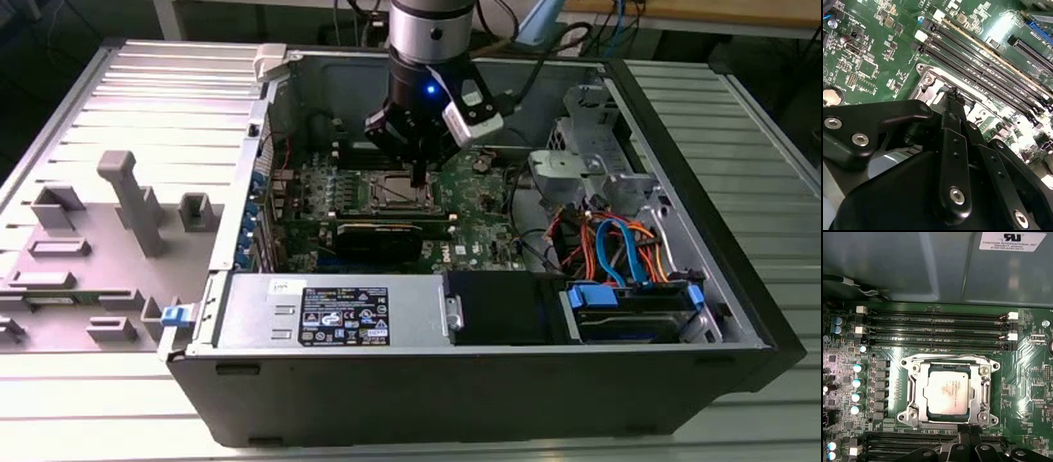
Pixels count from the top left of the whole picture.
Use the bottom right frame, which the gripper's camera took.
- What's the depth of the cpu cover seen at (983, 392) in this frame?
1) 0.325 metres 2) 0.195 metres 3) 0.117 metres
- 2
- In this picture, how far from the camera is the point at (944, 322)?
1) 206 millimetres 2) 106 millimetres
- 1
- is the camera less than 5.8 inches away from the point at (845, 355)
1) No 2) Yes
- 1
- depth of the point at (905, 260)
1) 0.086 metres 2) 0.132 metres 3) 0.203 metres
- 2
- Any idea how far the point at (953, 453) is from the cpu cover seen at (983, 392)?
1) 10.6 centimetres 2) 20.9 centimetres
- 1
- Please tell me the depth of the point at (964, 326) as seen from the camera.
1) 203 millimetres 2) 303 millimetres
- 1
